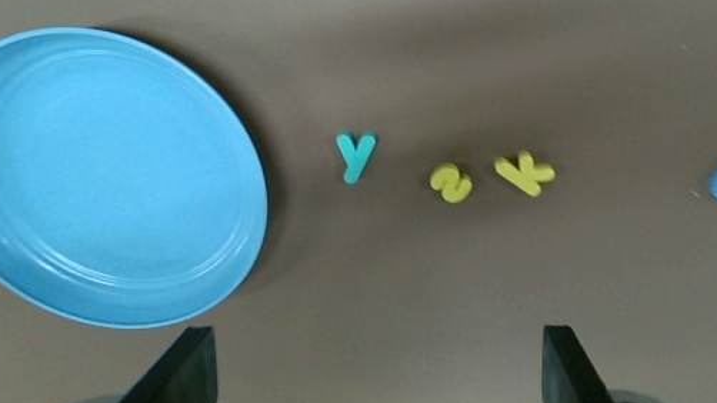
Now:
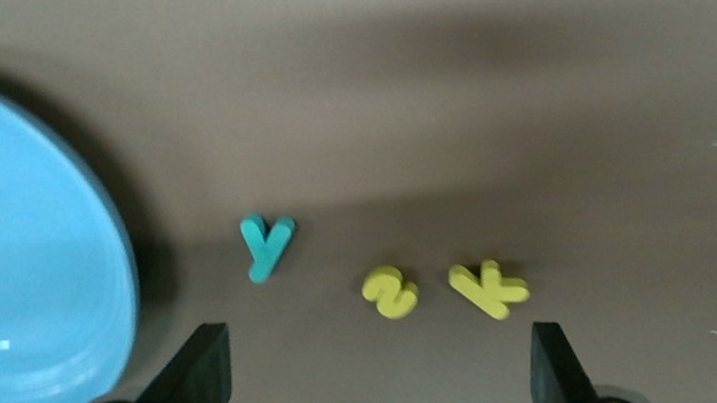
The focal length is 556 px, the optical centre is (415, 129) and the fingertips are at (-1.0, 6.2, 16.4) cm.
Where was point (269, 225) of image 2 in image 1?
[356, 138]
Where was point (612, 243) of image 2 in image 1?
[613, 129]
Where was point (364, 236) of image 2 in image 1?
[429, 140]
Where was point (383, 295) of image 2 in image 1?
[446, 184]
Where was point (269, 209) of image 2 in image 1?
[356, 126]
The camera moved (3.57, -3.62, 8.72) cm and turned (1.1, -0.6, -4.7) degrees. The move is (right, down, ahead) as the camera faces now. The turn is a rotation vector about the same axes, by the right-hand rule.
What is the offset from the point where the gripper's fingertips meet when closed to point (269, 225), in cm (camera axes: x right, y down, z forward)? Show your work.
In image 1: (356, 138)
Lens distortion: small
Corrected for the turn = (356, 138) rotated by (-1.1, 0.6, 4.7) degrees = (361, 144)
Parallax in x = 361 - 269 = 92 px
Pixels from centre = 361 - 415 = -54 px
Depth = (focal length × move right - pixels from centre × move ahead) / parallax = (556 × 3.57 - (-54) × 8.72) / 92 = (1984.92 - (-470.88)) / 92 = 2455.8 / 92 = 26.7 cm
Right of the camera = (x - centre x) × depth / focal length = (269 - 415) × 26.7 / 556 = -7.0 cm
Down from the camera = (y - centre y) × depth / focal length = (225 - 129) × 26.7 / 556 = 4.6 cm
Offset = (right, down, depth) - fingertips = (-7.0, 4.6, 26.7) - (-1.0, 6.2, 16.4) = (-6.0, -1.6, 10.3) cm
Between the fingers? no
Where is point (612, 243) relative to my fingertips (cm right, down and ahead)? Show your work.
In image 1: (613, 129)
Lens distortion: small
Corrected for the turn = (613, 129) rotated by (-1.1, 0.6, 4.7) degrees = (619, 156)
Parallax in y = 156 - 243 = -87 px
Pixels from centre = 156 - 129 = 27 px
Depth = (focal length × move down - pixels from centre × move ahead) / parallax = (556 × (-3.62) - 27 × 8.72) / (-87) = (-2012.72 - 235.44) / (-87) = -2248.16 / (-87) = 25.8 cm
Right of the camera = (x - centre x) × depth / focal length = (612 - 415) × 25.8 / 556 = 9.1 cm
Down from the camera = (y - centre y) × depth / focal length = (243 - 129) × 25.8 / 556 = 5.3 cm
Offset = (right, down, depth) - fingertips = (9.1, 5.3, 25.8) - (-1.0, 6.2, 16.4) = (10.1, -0.9, 9.4) cm
Between the fingers? no
